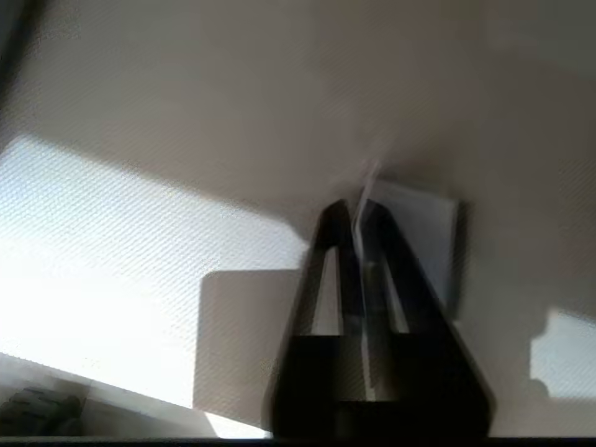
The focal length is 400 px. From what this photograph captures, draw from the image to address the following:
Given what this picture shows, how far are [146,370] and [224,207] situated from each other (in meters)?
0.058

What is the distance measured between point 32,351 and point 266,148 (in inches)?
3.92

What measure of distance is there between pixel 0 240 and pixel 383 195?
126mm

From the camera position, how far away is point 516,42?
0.148m

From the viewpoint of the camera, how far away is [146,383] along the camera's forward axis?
132 millimetres

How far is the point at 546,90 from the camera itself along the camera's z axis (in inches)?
5.76

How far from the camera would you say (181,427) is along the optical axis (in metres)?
0.131

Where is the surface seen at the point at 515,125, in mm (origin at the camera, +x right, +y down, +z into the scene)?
(81, -36, 145)

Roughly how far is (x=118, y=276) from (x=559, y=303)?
15.2 centimetres

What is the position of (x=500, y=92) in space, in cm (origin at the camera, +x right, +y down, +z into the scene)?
(7.5, -4.9, 14.6)

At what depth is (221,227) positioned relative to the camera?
137 mm

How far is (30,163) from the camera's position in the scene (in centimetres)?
13.7

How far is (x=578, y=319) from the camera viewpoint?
0.137 metres

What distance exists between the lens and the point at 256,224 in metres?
0.138

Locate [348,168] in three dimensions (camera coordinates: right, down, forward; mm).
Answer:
(18, -19, 141)

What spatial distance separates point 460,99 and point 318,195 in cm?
6.4

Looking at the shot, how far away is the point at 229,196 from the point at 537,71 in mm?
124

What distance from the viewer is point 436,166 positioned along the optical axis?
0.142m
